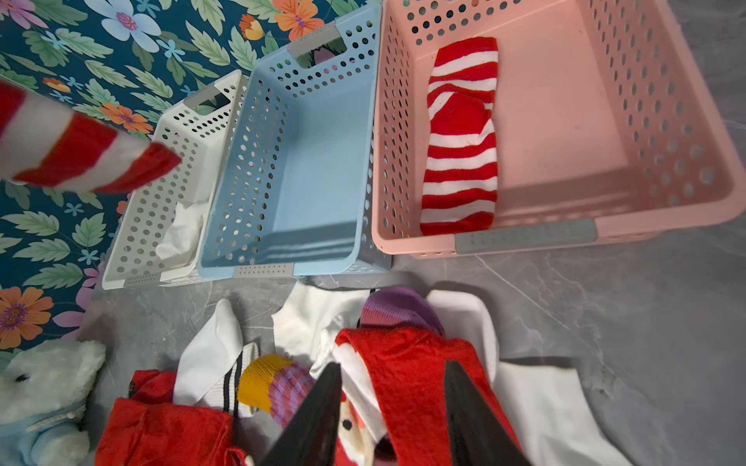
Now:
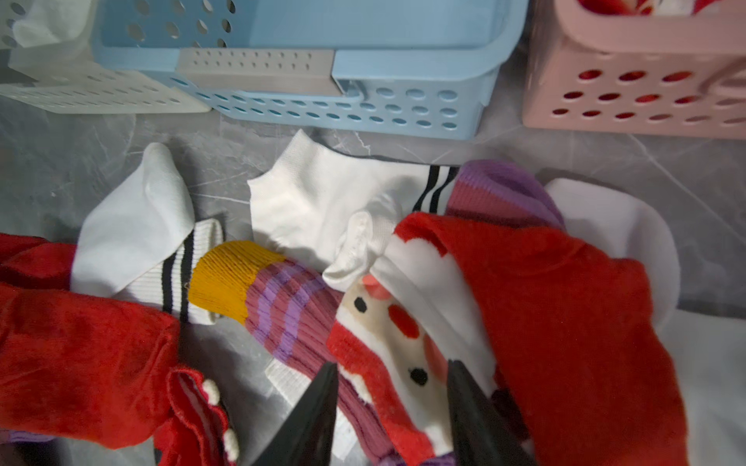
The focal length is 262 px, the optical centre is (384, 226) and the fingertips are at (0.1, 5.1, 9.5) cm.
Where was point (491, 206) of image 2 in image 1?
[380, 319]
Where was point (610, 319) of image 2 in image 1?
[439, 377]
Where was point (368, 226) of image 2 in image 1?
[329, 337]
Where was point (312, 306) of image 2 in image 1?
[303, 392]
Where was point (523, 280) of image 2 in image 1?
[392, 360]
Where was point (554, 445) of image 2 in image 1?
[410, 460]
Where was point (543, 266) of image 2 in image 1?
[400, 351]
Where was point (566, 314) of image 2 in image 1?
[416, 379]
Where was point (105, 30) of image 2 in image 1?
[203, 259]
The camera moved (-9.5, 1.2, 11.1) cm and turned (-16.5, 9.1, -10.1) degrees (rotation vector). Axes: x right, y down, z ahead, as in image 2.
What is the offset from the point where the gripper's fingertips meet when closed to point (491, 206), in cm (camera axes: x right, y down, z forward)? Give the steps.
Same point in image 1: (380, 319)
Lens distortion: small
Corrected for the turn = (380, 319) rotated by (16.5, -9.1, 10.1) degrees = (330, 235)
Disparity in x = 330 - 491 = -161 px
Pixels from centre = 330 - 384 = -54 px
Depth = (focal length × move right - pixels from centre × move ahead) / disparity = (262 × (-9.5) - (-54) × 11.1) / (-161) = (-2489 - (-599.4)) / (-161) = -1889.6 / (-161) = 11.7 cm
Right of the camera = (x - centre x) × depth / focal length = (491 - 384) × 11.7 / 262 = 4.8 cm
Down from the camera = (y - centre y) × depth / focal length = (206 - 226) × 11.7 / 262 = -0.9 cm
Offset = (right, down, depth) - fingertips = (4.8, -0.9, 11.7) - (0.1, 5.1, 9.5) = (4.7, -6.0, 2.2) cm
Between the fingers? no
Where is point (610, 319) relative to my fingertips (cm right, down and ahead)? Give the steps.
Same point in image 1: (439, 377)
Lens distortion: small
Corrected for the turn = (439, 377) rotated by (16.5, -9.1, 10.1) degrees = (375, 290)
Disparity in x = 375 - 610 = -235 px
Pixels from centre = 375 - 384 = -9 px
Depth = (focal length × move right - pixels from centre × move ahead) / disparity = (262 × (-9.5) - (-9) × 11.1) / (-235) = (-2489 - (-99.9)) / (-235) = -2389.1 / (-235) = 10.2 cm
Right of the camera ≈ 8.8 cm
Down from the camera ≈ 3.4 cm
Offset = (right, down, depth) - fingertips = (8.8, 3.4, 10.2) - (0.1, 5.1, 9.5) = (8.7, -1.7, 0.7) cm
Between the fingers? no
